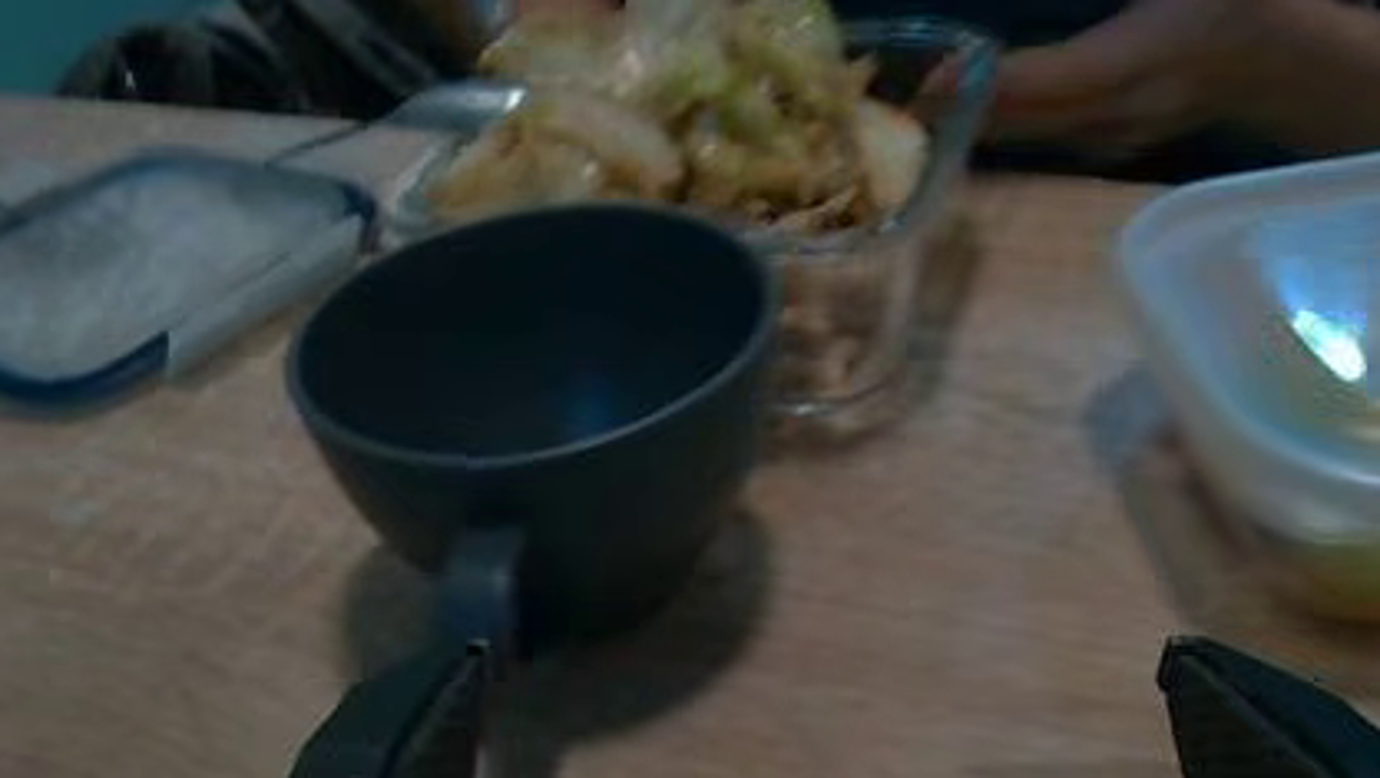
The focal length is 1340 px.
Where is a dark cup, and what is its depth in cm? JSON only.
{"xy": [541, 475], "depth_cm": 23.1}
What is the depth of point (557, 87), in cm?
36.1
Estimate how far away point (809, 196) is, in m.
0.365
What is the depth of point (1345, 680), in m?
0.242
